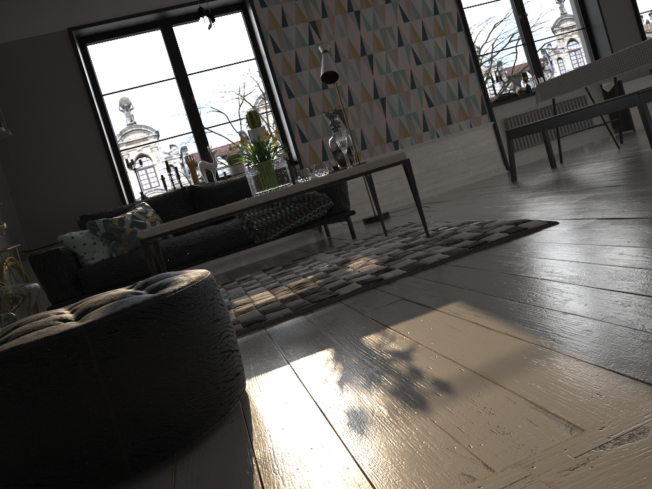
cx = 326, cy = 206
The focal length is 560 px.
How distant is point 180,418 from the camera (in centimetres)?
117

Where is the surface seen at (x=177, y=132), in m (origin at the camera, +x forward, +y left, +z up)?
(35.72, 9.39, 4.64)

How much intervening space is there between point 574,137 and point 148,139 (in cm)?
3182

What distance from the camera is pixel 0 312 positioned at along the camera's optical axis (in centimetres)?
292

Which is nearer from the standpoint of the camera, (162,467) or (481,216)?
(162,467)

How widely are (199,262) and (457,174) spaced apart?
341cm

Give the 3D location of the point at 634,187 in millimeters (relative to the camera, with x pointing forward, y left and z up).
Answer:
(2827, -1548, 93)

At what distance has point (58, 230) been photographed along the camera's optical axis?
537 cm

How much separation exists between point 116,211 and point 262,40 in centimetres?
244

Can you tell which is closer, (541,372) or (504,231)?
(541,372)

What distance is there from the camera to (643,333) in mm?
1102

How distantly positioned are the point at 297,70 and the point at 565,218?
3.98 m

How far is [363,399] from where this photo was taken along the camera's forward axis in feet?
3.91

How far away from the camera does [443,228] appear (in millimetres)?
3209

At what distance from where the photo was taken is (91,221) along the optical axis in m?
4.12

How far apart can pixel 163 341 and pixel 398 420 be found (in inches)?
19.8

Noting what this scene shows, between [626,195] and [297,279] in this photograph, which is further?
[297,279]

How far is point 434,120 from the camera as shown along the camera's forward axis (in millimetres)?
6297

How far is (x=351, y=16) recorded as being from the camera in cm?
612

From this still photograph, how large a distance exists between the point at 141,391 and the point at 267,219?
297 cm

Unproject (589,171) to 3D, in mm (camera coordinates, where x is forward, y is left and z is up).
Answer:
(4048, -1896, 247)

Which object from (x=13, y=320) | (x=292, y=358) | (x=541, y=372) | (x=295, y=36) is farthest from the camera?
(x=295, y=36)

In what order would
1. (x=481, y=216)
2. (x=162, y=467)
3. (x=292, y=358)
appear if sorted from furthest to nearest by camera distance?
(x=481, y=216) > (x=292, y=358) > (x=162, y=467)
